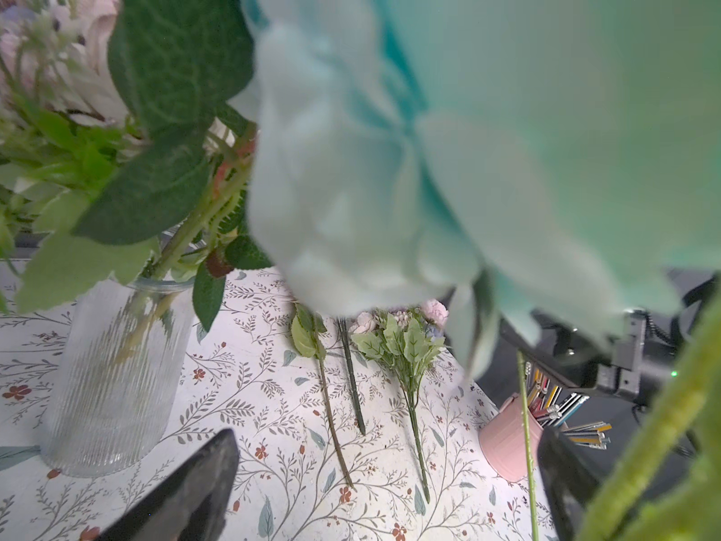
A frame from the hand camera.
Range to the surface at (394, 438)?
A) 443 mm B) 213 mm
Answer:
A
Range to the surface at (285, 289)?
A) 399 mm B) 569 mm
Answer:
B
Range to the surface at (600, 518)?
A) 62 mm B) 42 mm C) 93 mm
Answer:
A
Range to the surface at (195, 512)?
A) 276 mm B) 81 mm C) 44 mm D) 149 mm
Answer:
B
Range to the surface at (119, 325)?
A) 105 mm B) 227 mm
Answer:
B
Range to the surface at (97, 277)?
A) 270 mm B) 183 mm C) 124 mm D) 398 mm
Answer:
C
